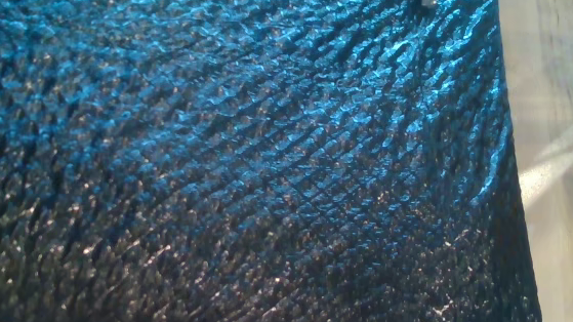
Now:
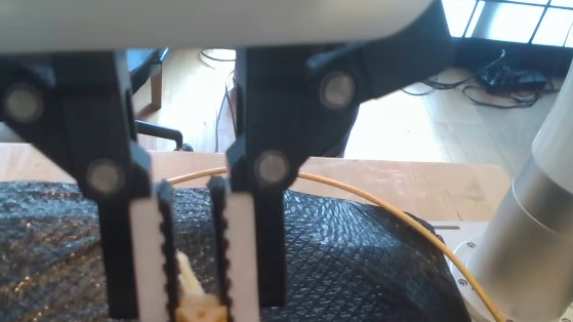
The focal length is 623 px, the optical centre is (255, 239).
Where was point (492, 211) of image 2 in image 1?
out of view
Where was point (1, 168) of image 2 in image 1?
out of view
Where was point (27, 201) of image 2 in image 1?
out of view
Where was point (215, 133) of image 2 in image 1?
out of view
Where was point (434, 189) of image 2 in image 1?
out of view
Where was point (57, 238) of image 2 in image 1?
out of view
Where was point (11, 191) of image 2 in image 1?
out of view
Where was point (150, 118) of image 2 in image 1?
out of view
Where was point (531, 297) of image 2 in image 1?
out of view
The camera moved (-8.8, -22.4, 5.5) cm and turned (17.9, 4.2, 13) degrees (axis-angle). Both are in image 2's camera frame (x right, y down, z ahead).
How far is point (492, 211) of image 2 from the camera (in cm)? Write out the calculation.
Match in image 1: out of view, so can't triangulate
Depth: about 71.9 cm
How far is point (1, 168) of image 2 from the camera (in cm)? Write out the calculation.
Match in image 1: out of view, so can't triangulate
Depth: about 65.1 cm
